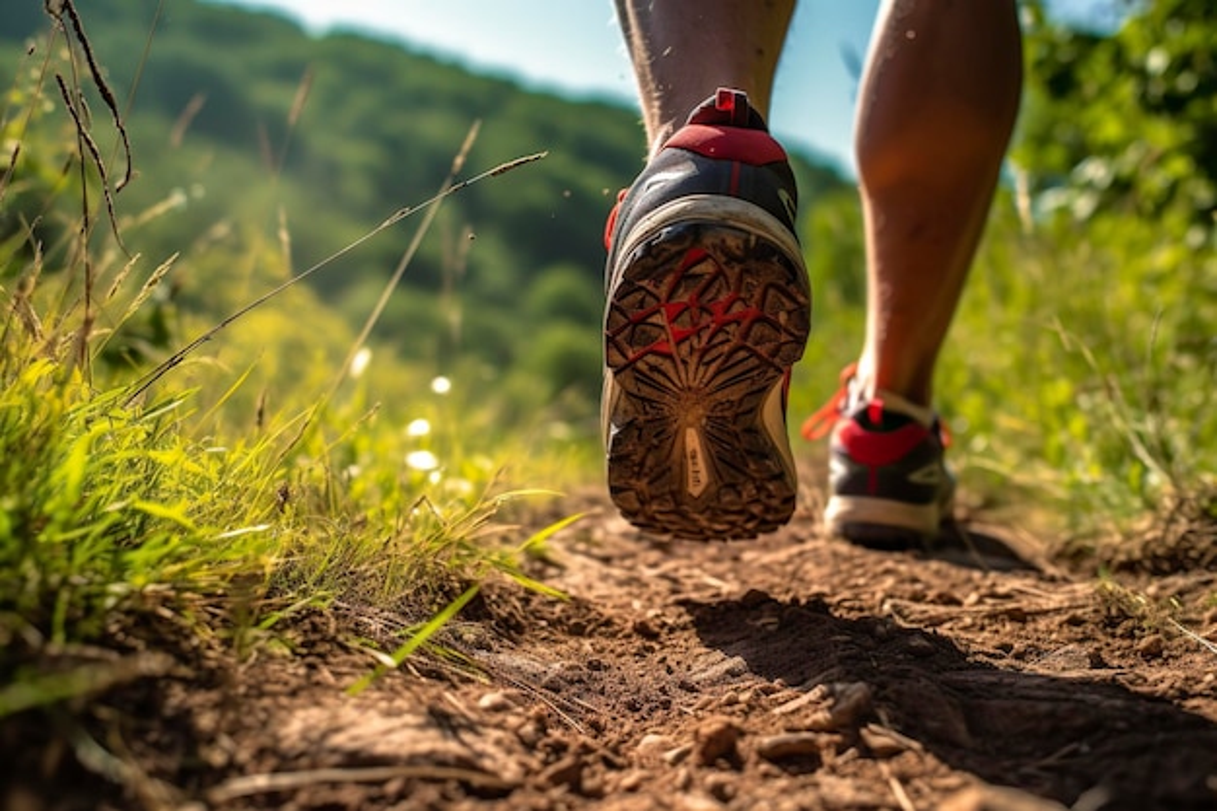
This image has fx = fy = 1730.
<question>Judging by the image, how wide do you think the trail running shoe located at [704, 331] is?</question>
<answer>Around 10.4cm.</answer>
<question>What depth would a depth sensor at the camera report for the trail running shoe located at [704, 331]?</question>
<answer>Around 90.0cm.</answer>
